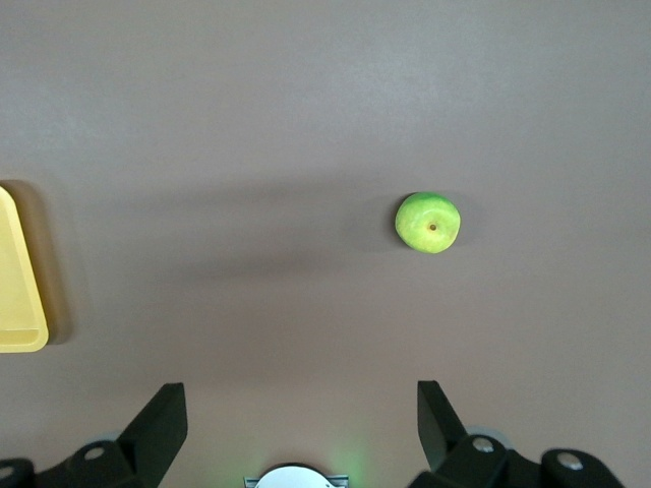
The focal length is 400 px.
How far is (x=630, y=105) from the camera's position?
1.663 feet

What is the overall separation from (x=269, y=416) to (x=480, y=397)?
1.156 ft

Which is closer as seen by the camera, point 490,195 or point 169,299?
point 490,195

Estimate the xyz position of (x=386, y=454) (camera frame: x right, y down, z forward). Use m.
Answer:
(0.101, 0.364, 0.679)

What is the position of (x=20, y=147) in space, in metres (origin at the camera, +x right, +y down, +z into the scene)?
(-0.428, -0.136, 0.543)

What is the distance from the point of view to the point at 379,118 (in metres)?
0.522

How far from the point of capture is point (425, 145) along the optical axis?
20.86 inches

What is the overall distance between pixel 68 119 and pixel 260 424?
55.0 cm

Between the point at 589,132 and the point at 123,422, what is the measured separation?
85.1cm

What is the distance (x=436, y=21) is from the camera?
1.595 ft

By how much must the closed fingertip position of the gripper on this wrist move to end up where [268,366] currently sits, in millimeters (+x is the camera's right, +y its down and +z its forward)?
(-86, 135, 469)

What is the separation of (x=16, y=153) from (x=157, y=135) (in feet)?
0.667

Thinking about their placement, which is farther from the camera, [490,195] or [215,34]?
[490,195]

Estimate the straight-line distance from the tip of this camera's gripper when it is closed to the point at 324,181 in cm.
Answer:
41.1

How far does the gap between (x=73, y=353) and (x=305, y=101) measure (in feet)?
1.789

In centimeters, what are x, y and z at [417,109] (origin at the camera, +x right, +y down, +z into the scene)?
(11.8, -18.0, 51.7)

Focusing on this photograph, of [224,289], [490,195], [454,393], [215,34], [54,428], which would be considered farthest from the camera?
[54,428]

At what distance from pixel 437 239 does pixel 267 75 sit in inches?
12.01

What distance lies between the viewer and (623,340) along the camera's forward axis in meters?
0.604

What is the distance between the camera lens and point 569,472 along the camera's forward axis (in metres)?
0.091

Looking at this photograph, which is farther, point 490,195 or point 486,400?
point 486,400

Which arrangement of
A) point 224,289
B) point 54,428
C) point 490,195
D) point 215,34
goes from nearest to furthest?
point 215,34
point 490,195
point 224,289
point 54,428

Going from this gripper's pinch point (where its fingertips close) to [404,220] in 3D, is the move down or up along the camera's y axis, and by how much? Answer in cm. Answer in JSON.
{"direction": "up", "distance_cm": 9.3}

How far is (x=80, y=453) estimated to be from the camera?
0.335ft

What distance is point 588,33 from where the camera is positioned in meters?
0.485

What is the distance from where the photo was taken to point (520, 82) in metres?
0.503

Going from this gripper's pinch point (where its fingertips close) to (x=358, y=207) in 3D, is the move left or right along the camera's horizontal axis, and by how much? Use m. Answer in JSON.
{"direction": "right", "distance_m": 0.054}
